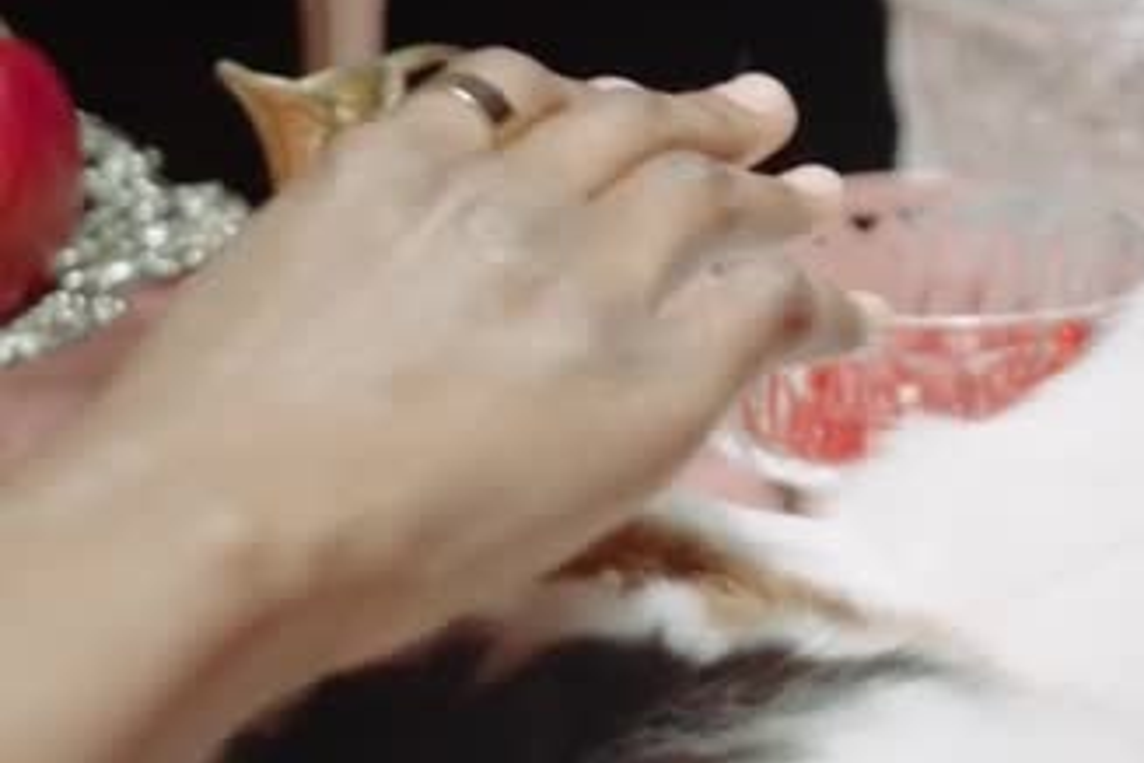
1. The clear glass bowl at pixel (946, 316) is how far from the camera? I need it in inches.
53.9
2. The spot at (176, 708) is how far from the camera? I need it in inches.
35.3
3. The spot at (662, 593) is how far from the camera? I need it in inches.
39.3
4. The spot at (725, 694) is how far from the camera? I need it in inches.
38.6
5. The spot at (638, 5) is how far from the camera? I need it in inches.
75.3
